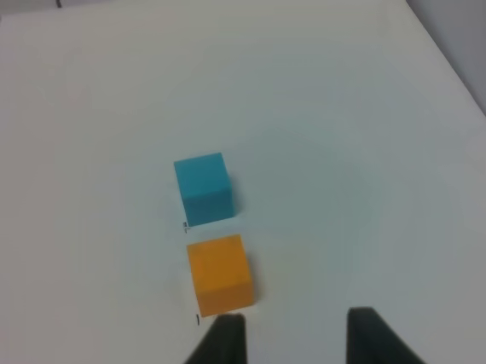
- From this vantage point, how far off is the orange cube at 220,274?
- 36.8 cm
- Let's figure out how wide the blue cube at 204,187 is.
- 4.1 cm
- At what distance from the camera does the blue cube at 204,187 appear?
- 41.7 cm
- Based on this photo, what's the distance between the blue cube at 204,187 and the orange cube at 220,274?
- 8.3 cm
